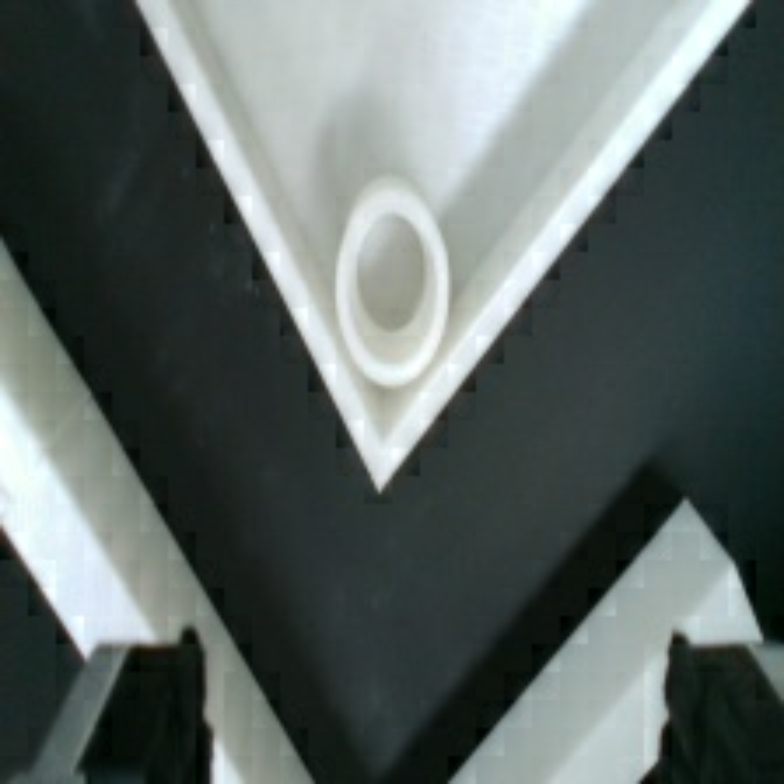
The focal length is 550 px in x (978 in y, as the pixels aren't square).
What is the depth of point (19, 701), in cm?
20.6
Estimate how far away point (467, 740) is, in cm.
21.7
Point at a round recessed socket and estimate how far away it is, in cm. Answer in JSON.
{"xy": [393, 264], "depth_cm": 18.4}
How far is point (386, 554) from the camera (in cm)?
20.2
